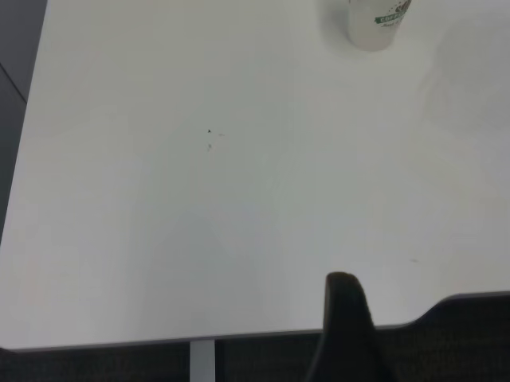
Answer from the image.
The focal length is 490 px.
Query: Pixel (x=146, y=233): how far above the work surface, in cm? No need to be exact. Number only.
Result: 0
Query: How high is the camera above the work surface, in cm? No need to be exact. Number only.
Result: 48
